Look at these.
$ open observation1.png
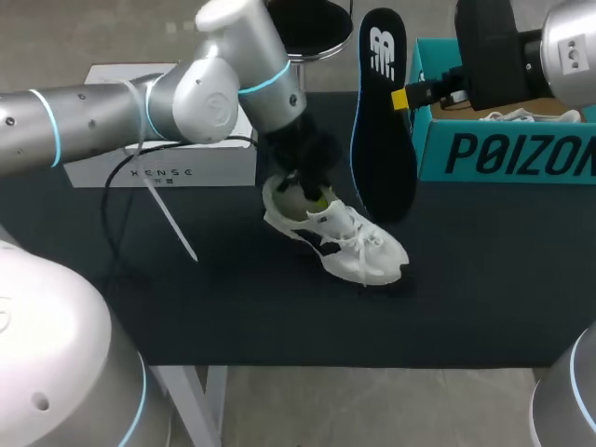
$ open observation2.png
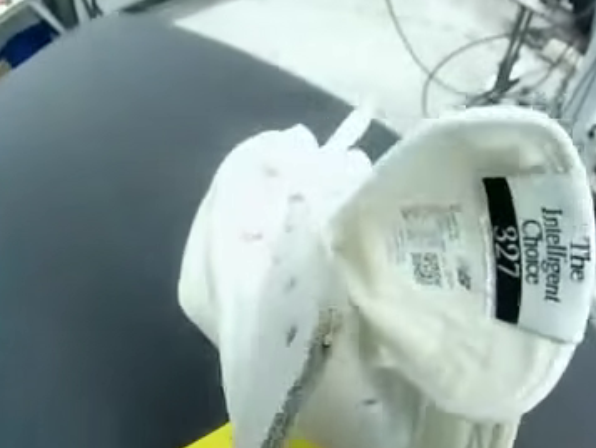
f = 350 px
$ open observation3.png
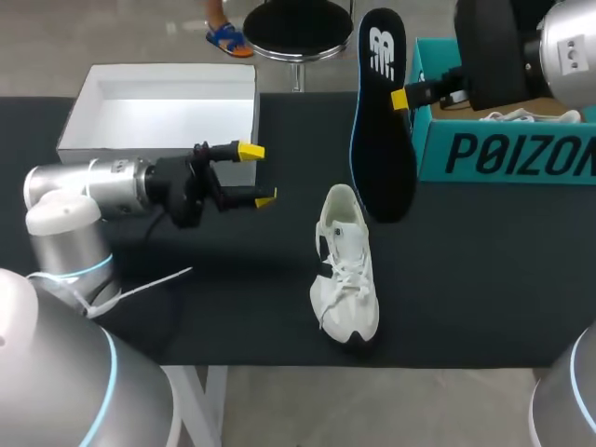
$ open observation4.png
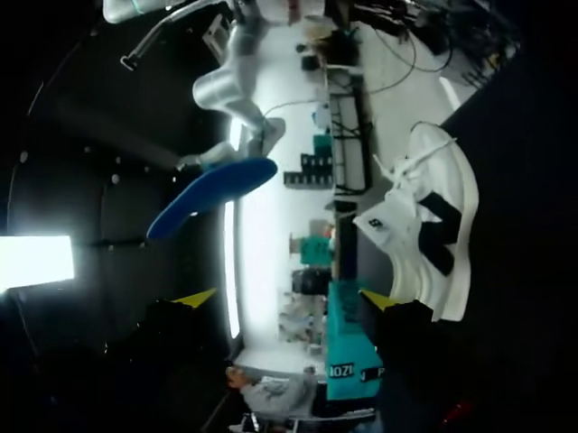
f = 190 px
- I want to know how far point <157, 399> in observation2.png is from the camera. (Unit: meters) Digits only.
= 0.185
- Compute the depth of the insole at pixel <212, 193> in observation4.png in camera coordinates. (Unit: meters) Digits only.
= 0.265
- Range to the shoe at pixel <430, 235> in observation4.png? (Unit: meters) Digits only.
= 0.176
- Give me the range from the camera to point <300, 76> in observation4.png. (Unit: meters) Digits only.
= 3.218
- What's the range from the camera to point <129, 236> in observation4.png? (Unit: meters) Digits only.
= 1.789
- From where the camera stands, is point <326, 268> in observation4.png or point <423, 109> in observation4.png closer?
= point <423, 109> in observation4.png
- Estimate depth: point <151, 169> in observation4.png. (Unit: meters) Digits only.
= 2.012
